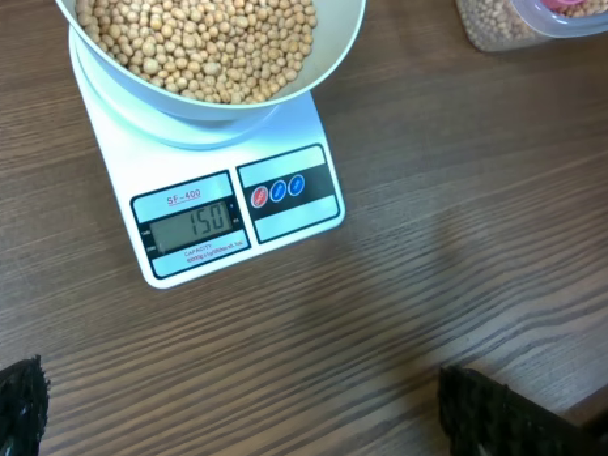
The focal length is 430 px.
Q: How far sideways must you move the gripper to be aligned with the white bowl at pixel x=169, y=105? Tell me briefly.
A: Maybe 4.3 cm left.
Q: Please report the up or down distance, in the wrist camera image, between the gripper's pointing line and the white bowl at pixel x=169, y=105. Tell me briefly.
A: Jog 3.7 cm up.
Q: Looking at this frame, how far are the fingertips from the display at pixel x=202, y=222? Tell me briefly.
A: 19.4 cm, roughly.
Q: What is the depth gap between the gripper fingertips and the white bowl at pixel x=169, y=105, along the approach direction only? Tell me briefly.
A: 15.2 cm or so.
Q: Test item: indicate whether the scale at pixel x=228, y=184 is located left or right of the gripper. Tell me briefly.
A: Left for the scale at pixel x=228, y=184.
Q: How far must you still advance to be level with the scale at pixel x=228, y=184? Tell me briefly.
A: Approx. 20.1 cm.
